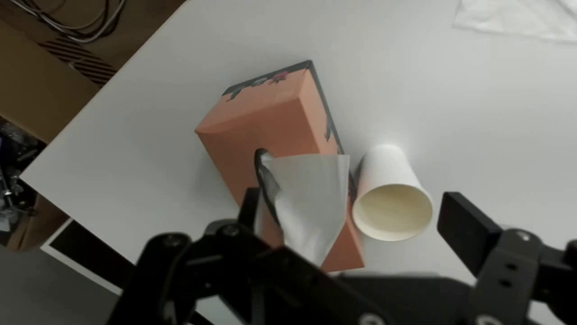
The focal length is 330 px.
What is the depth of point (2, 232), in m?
1.063
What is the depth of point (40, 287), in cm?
108.2
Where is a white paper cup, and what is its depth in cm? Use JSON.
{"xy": [393, 203], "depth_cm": 40.8}
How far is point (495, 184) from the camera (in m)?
0.461
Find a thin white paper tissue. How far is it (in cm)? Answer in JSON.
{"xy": [311, 175], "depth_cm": 29.8}
